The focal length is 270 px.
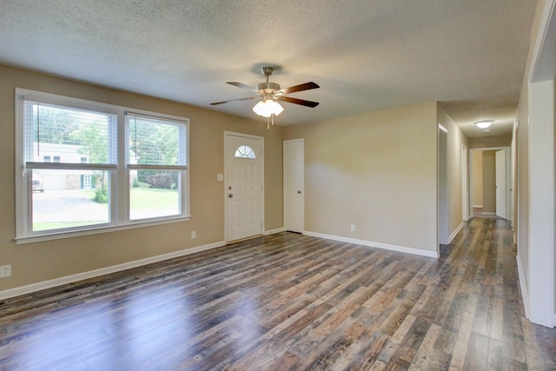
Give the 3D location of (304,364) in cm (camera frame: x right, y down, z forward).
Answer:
(18, 124, 188)

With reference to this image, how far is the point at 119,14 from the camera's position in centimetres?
203

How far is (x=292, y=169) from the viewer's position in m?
6.26

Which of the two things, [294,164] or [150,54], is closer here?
[150,54]

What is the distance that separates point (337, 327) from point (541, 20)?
8.37 ft

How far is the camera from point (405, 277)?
3.46 metres

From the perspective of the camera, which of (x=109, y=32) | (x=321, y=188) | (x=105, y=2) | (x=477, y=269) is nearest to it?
(x=105, y=2)

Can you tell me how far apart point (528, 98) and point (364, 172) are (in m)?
2.75

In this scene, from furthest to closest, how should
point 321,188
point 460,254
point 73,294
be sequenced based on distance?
point 321,188
point 460,254
point 73,294

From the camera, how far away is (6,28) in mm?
2205

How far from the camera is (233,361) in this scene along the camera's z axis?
6.27ft

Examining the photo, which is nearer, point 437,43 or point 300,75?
point 437,43

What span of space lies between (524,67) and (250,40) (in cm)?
294

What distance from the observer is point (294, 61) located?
2803mm

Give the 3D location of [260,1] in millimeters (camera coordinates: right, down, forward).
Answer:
(-121, -1254, 1855)

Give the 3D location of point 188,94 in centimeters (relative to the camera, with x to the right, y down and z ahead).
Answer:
(-129, -132, 395)

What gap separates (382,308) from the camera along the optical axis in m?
2.68

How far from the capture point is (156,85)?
3582mm

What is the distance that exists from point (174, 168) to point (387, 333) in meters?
3.65

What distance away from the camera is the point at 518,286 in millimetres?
3164

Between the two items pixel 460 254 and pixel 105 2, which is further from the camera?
pixel 460 254

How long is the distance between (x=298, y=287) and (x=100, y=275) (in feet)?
8.47

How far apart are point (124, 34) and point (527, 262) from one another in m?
4.27
